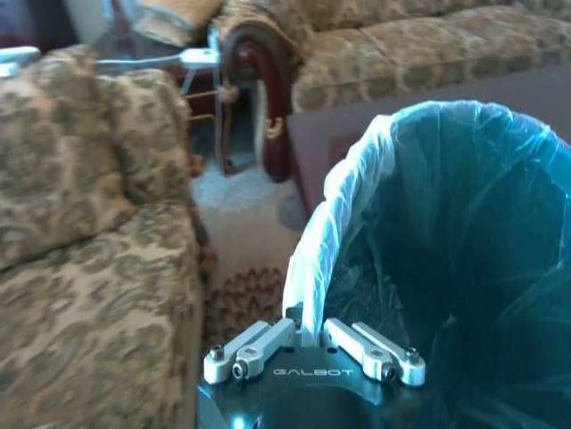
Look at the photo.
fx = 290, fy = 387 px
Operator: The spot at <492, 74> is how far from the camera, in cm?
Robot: ~146.5 centimetres
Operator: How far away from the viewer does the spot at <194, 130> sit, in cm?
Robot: ~157.1 centimetres
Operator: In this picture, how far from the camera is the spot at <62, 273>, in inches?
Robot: ~28.6 inches
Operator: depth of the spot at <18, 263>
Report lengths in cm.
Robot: ~75.4 centimetres
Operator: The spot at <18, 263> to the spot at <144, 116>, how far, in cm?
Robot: ~43.7 centimetres
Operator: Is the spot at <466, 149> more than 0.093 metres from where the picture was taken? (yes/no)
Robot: yes
